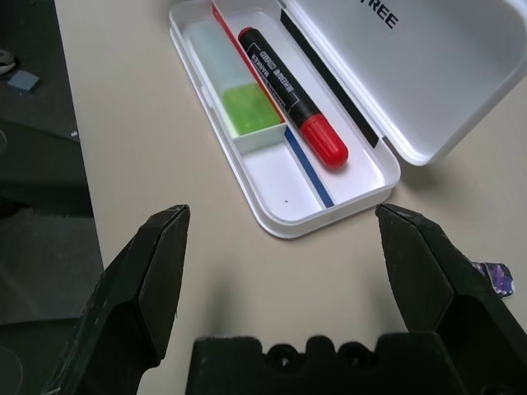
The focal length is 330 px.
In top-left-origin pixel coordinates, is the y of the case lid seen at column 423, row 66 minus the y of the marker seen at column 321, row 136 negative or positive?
negative

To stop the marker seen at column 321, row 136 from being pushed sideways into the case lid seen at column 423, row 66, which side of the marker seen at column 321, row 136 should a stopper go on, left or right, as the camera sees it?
right

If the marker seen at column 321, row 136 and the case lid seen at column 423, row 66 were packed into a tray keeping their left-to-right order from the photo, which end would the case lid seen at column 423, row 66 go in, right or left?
right

